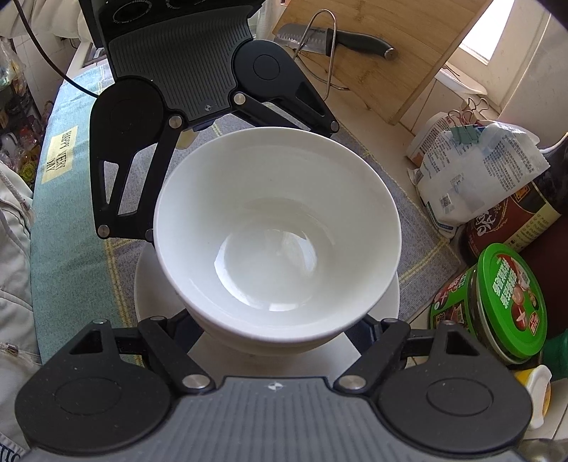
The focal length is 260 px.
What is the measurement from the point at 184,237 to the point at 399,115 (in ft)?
0.916

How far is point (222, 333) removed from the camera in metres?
0.086

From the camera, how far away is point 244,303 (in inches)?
4.76

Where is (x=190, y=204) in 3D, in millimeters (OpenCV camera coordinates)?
(-38, -17, 114)

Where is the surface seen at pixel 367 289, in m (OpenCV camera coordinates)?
(0.035, 0.018, 0.095)

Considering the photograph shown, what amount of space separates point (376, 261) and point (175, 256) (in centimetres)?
8.0

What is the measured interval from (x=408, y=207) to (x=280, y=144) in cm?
20.2

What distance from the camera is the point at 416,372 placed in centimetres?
5.4

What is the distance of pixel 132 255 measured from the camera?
8.15 inches

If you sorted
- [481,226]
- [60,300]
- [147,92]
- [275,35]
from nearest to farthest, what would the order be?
[147,92]
[60,300]
[481,226]
[275,35]

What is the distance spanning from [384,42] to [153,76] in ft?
0.871

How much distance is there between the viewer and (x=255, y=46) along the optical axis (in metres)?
0.125

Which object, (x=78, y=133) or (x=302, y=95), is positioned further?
(x=78, y=133)

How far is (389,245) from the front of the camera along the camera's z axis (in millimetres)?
100

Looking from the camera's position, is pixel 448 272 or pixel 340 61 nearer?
pixel 448 272

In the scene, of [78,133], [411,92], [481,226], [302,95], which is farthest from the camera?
[78,133]

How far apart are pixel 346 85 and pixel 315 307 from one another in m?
0.319

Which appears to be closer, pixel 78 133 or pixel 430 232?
pixel 430 232

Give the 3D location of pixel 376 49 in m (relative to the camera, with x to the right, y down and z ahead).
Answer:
(0.119, -0.228, 0.231)

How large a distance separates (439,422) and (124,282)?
22.4cm

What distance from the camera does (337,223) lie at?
0.131 metres

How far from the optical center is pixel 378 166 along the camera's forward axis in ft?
0.971

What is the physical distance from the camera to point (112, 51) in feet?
0.297
